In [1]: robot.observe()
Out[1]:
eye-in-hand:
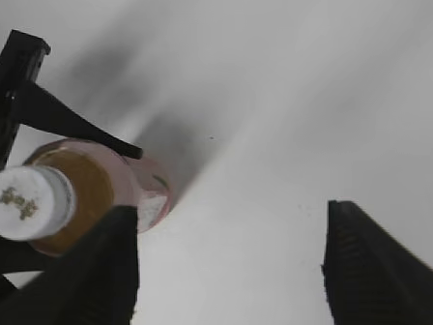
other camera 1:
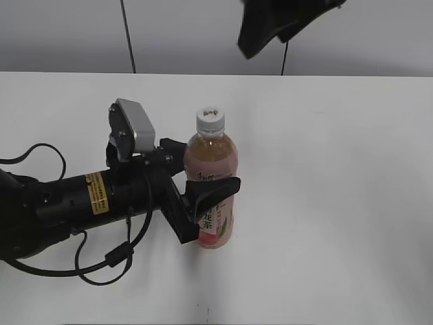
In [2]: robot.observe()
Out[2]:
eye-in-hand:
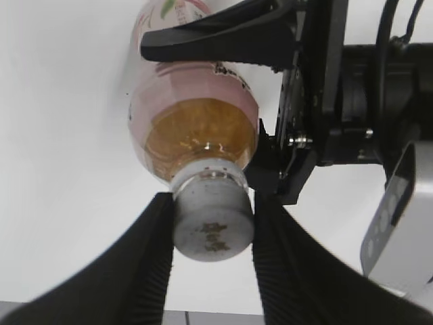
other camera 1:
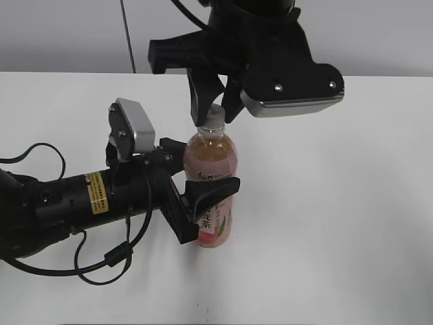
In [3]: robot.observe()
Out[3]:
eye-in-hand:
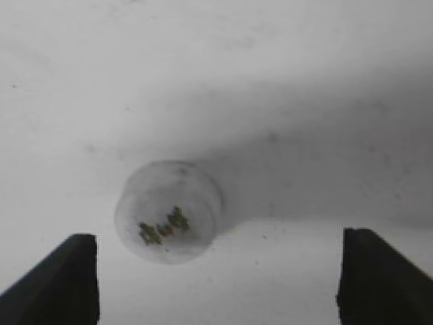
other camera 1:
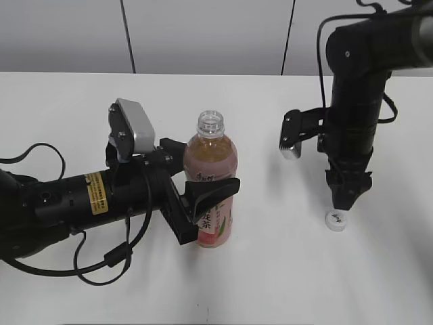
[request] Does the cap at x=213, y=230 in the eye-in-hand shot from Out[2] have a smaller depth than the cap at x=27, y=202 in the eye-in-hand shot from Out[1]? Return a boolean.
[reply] true
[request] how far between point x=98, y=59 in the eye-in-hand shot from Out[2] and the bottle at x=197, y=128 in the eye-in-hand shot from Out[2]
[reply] about 19.8 cm
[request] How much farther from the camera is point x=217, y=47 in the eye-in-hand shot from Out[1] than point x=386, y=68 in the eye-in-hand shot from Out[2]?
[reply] 26.4 cm
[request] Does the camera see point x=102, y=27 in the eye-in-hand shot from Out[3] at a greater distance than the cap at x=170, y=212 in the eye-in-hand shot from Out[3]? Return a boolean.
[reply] false
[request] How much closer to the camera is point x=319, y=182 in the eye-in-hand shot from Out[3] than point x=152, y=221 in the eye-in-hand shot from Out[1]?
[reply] 20.8 cm
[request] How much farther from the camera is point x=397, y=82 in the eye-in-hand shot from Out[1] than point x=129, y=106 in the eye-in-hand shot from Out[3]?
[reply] 25.6 cm
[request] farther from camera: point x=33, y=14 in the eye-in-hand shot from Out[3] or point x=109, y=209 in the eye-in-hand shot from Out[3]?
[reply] point x=109, y=209 in the eye-in-hand shot from Out[3]
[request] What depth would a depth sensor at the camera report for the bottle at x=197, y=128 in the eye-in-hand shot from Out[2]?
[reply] about 13.2 cm
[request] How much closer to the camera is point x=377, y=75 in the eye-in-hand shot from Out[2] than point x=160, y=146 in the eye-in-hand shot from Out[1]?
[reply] 26.8 cm
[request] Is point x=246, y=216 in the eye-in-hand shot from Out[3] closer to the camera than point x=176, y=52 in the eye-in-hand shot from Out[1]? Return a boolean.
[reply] true
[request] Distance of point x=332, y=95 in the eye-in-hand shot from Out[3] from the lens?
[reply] about 12.9 cm
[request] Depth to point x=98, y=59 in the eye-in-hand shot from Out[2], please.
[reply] about 29.0 cm
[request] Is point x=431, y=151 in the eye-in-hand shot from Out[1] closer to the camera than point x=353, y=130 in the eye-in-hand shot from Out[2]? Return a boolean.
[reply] false
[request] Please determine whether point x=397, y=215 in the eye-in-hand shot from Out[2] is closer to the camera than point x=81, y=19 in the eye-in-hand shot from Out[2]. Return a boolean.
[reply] true
